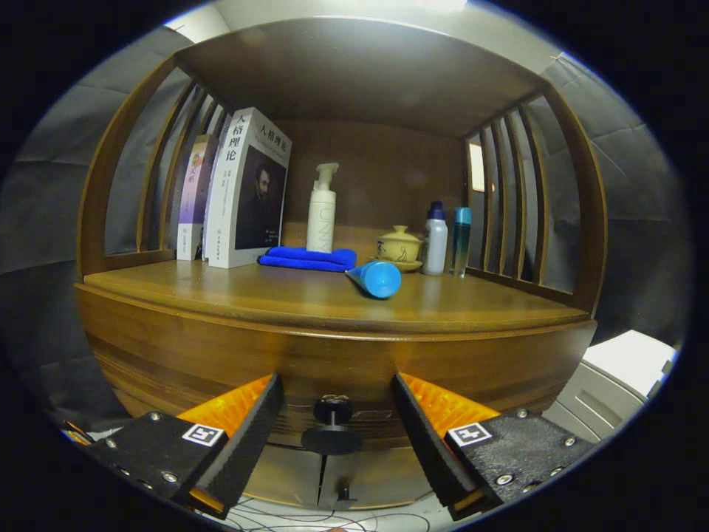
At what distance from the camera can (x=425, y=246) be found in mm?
388

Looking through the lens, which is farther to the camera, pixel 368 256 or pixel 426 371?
pixel 368 256

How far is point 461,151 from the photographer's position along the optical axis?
462 mm

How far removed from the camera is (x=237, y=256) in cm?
28.8

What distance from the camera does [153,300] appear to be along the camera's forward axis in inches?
4.95

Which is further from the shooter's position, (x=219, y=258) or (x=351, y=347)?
(x=219, y=258)

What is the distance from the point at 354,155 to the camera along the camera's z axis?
1.483 ft

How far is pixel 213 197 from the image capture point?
0.259 meters

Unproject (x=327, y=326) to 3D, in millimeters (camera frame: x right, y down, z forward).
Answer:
(-15, 40, 135)

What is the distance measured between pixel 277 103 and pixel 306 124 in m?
0.095

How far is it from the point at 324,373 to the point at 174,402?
14.0cm

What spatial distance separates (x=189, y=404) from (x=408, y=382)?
0.169 m

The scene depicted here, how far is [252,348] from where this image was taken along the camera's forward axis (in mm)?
128

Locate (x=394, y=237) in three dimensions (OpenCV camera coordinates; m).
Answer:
(0.060, -0.050, 0.363)

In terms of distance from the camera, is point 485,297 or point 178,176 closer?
point 485,297

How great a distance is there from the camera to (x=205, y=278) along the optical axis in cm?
19.9

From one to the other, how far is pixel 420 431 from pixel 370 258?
409 mm

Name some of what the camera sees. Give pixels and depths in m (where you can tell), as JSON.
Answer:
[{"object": "smaller knob", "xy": [344, 491]}, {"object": "dark round knob", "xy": [331, 432], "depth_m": 0.096}, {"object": "saucer", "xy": [410, 266], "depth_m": 0.367}, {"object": "wooden cabinet", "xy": [153, 347], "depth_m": 0.121}, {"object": "countertop", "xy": [301, 295], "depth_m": 0.181}, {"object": "blue tube", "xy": [375, 279], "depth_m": 0.193}]
